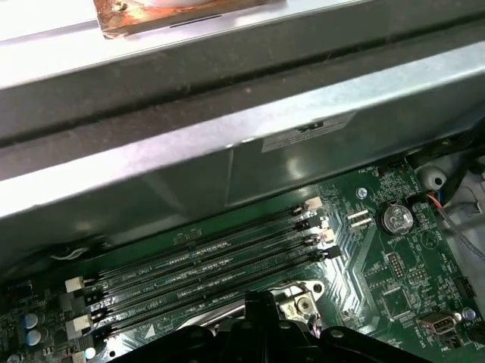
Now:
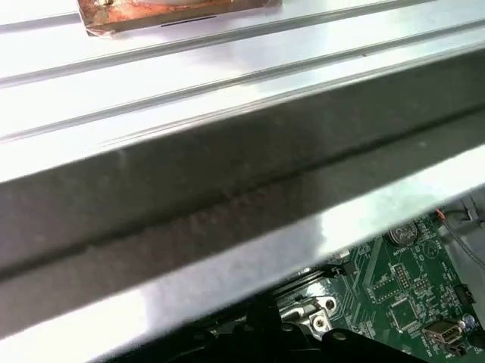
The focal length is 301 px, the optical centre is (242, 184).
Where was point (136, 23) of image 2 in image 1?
[147, 25]
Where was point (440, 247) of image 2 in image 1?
[441, 238]
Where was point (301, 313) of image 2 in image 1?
[288, 294]
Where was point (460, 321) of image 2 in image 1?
[456, 313]
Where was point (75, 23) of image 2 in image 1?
[93, 29]
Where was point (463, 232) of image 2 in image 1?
[471, 225]
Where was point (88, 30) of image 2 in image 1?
[104, 34]
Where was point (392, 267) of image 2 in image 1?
[386, 255]
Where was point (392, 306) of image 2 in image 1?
[383, 294]
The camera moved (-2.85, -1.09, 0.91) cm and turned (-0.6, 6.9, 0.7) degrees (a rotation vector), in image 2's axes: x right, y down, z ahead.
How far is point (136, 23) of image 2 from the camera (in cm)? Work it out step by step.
Match in image 1: (147, 25)
Lens distortion: small
With the camera's turn undone = (147, 25) rotated by (0.6, -6.9, -0.7) degrees = (103, 15)
Disparity in x = 103 − 136 = -33 px
Pixels from centre = 103 − 242 = -139 px
Depth = (focal length × move right − pixels from centre × move ahead) ÷ disparity = (301 × (-2.85) − (-139) × 0.91) ÷ (-33) = (-857.85 − (-126.49)) ÷ (-33) = -731.36 ÷ (-33) = 22.2 cm
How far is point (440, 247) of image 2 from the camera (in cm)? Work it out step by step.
Match in image 1: (441, 238)
Lens distortion: small
With the camera's turn undone = (441, 238) rotated by (0.6, -6.9, -0.7) degrees = (393, 229)
Disparity in x = 393 − 440 = -47 px
Pixels from centre = 393 − 242 = 151 px
Depth = (focal length × move right − pixels from centre × move ahead) ÷ disparity = (301 × (-2.85) − 151 × 0.91) ÷ (-47) = (-857.85 − 137.41) ÷ (-47) = -995.26 ÷ (-47) = 21.2 cm
